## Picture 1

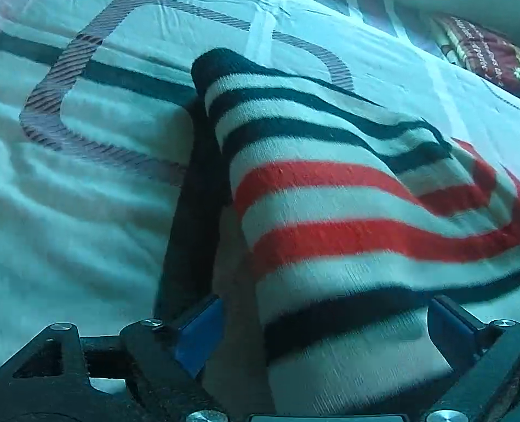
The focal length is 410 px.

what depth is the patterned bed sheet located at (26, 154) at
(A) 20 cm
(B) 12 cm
(A) 20 cm

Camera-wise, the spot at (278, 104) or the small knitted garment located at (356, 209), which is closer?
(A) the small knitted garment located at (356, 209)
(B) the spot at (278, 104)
(A) the small knitted garment located at (356, 209)

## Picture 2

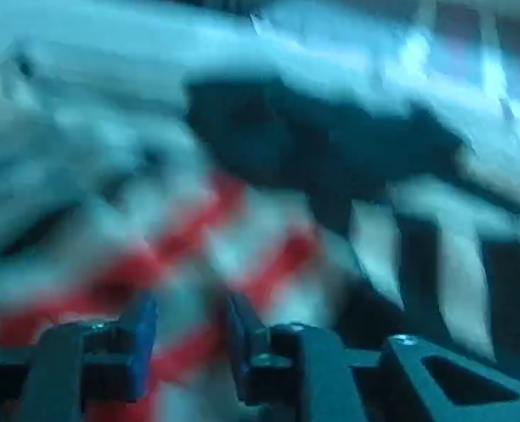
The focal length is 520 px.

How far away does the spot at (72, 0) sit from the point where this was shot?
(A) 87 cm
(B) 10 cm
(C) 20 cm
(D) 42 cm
(D) 42 cm

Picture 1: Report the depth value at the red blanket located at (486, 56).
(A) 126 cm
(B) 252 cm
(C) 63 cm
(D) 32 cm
(A) 126 cm

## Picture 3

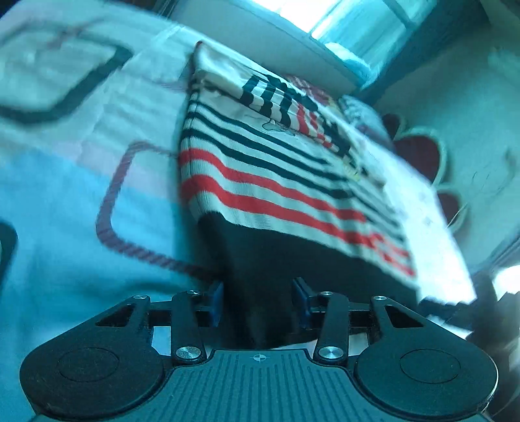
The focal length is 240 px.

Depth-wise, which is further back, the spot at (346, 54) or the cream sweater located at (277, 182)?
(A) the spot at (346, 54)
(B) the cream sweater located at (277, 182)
(A) the spot at (346, 54)

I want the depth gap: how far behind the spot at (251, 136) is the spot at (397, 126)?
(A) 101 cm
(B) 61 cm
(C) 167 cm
(C) 167 cm

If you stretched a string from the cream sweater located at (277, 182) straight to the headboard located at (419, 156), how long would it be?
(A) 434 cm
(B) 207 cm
(B) 207 cm

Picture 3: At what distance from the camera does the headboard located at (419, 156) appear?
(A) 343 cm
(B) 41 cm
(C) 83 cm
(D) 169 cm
(D) 169 cm

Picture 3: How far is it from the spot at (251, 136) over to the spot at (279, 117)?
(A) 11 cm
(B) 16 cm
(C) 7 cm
(A) 11 cm

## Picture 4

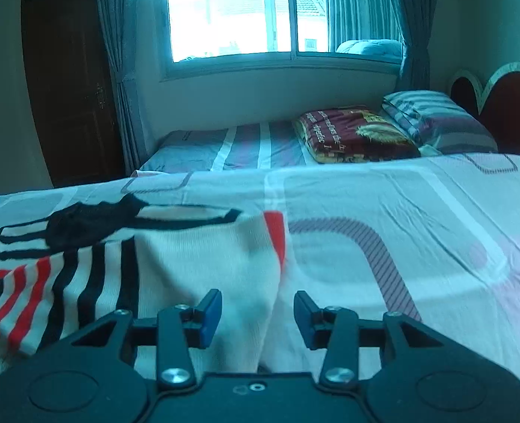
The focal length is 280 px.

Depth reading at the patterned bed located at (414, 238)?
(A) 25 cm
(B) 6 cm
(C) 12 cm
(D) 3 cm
(A) 25 cm

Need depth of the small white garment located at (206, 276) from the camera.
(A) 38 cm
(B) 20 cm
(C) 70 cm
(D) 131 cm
(B) 20 cm

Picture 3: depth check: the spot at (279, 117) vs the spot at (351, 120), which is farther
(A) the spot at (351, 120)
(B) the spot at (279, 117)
(A) the spot at (351, 120)

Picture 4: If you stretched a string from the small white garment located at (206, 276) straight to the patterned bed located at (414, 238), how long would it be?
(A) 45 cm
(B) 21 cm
(B) 21 cm

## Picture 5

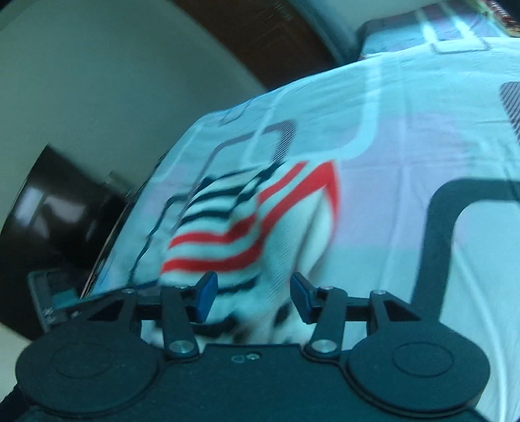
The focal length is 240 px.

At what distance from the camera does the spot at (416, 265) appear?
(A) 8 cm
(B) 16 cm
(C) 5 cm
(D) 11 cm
(B) 16 cm

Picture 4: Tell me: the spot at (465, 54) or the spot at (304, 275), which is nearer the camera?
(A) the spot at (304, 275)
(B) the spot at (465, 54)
(A) the spot at (304, 275)

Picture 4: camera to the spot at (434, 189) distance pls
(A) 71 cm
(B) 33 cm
(B) 33 cm

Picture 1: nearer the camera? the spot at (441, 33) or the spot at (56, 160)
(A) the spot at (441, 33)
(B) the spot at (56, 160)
(B) the spot at (56, 160)

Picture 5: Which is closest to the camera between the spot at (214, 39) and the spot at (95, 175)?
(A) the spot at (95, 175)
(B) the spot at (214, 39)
(A) the spot at (95, 175)

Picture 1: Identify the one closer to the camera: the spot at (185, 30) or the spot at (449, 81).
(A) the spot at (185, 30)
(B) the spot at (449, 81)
(A) the spot at (185, 30)

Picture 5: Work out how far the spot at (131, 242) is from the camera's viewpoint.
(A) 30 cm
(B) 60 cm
(B) 60 cm

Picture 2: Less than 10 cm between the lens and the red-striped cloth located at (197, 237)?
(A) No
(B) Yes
(A) No

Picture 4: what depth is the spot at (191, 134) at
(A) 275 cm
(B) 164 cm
(B) 164 cm

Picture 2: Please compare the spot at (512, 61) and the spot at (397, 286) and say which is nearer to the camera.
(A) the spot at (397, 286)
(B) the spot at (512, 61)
(A) the spot at (397, 286)

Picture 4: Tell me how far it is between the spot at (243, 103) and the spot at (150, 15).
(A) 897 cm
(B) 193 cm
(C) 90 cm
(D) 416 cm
(C) 90 cm

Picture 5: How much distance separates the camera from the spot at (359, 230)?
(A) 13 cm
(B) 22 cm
(B) 22 cm

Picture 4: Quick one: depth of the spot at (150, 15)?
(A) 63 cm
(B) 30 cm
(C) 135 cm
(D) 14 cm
(C) 135 cm

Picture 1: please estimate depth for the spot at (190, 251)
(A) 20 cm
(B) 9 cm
(A) 20 cm

